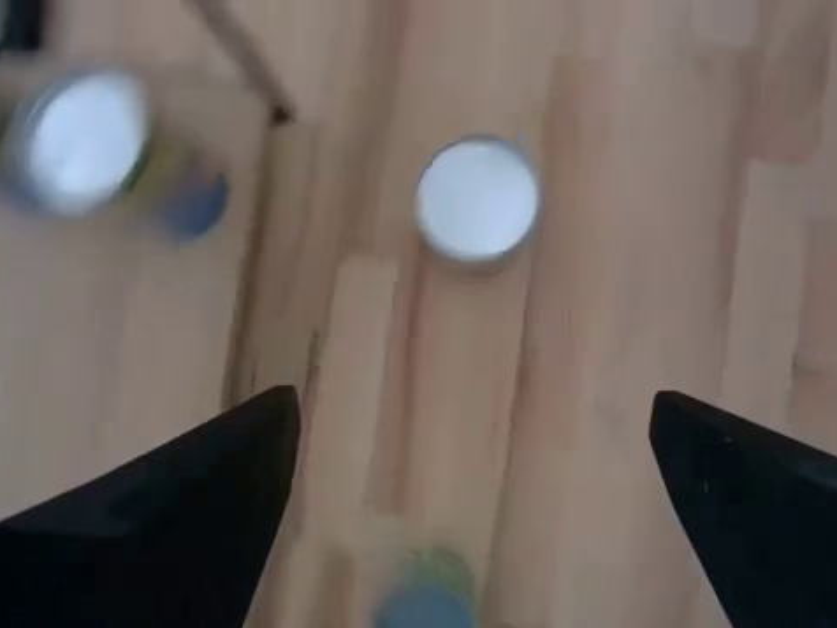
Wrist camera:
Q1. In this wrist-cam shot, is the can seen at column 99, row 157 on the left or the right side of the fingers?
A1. left

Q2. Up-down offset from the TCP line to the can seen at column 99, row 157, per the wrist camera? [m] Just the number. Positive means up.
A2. 0.037

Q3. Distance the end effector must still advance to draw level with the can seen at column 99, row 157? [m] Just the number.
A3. 0.185

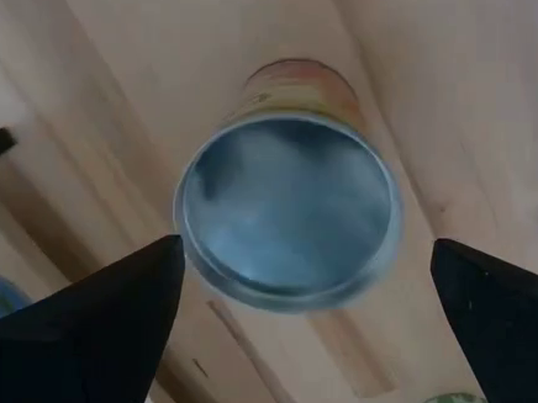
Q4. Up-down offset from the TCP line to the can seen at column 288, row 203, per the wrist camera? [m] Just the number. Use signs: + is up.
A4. 0.013

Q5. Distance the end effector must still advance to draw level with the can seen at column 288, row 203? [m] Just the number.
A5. 0.010

